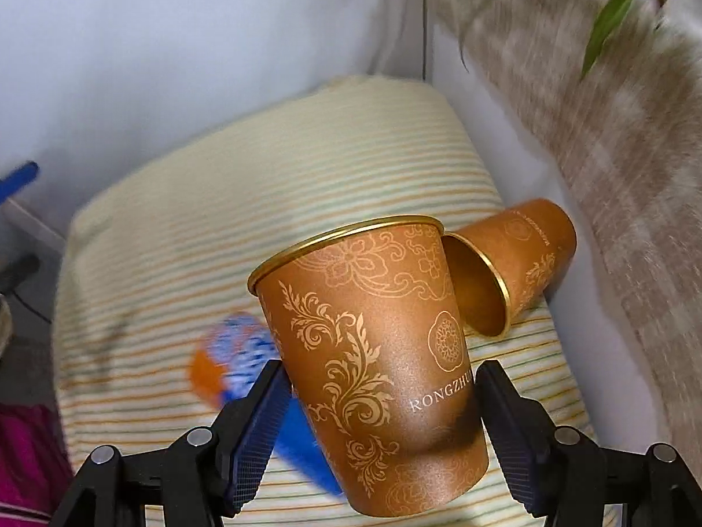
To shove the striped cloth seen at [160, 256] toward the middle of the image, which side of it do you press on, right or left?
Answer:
left
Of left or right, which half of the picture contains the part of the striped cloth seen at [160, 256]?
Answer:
left
